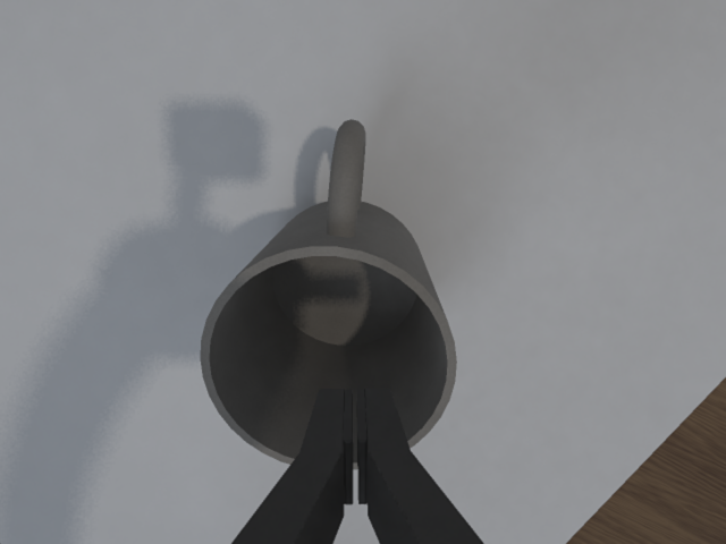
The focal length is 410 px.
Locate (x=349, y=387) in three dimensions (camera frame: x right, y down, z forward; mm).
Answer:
(-6, 54, 192)

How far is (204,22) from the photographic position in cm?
18.5

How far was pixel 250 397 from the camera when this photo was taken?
15.8 cm

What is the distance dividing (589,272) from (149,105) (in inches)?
9.31

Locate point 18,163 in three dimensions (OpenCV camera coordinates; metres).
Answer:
(-0.173, -0.054, 0.207)

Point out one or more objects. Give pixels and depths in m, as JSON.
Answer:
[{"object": "mug", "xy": [329, 320], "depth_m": 0.226}]

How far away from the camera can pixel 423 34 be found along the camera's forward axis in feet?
0.605

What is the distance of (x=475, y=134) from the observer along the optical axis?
19.7 cm

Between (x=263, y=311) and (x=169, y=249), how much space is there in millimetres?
66

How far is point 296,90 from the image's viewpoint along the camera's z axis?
19.3 cm

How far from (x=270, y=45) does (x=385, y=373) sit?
0.159 metres

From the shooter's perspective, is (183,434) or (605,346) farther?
(183,434)

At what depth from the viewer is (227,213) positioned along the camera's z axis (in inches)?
8.37

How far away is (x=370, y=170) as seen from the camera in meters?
0.204

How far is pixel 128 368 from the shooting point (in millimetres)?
244

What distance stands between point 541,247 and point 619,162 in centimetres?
5.3

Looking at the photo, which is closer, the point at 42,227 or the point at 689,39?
the point at 689,39

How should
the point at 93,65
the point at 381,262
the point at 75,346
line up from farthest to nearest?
the point at 75,346 → the point at 93,65 → the point at 381,262
